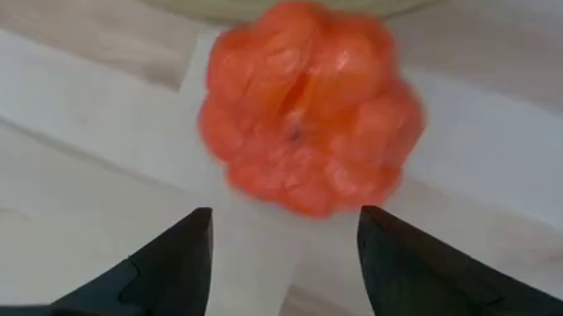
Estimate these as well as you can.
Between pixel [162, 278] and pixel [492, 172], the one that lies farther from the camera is pixel [492, 172].
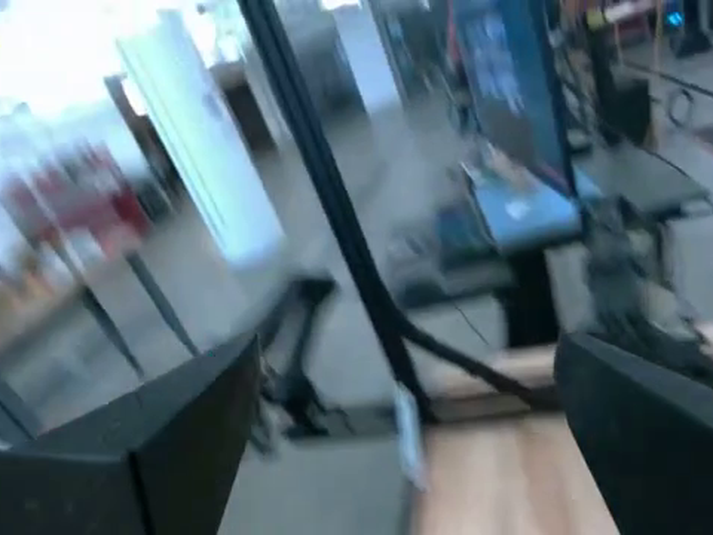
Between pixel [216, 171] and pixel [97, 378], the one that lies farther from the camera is pixel [216, 171].
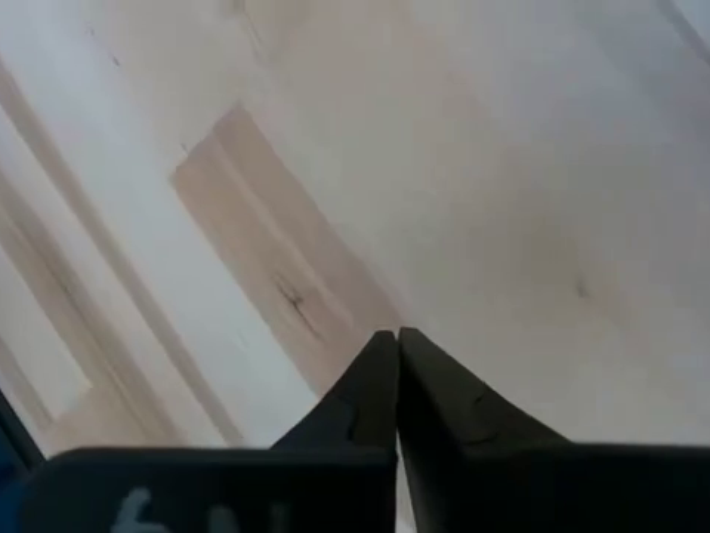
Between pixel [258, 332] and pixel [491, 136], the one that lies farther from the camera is pixel [258, 332].
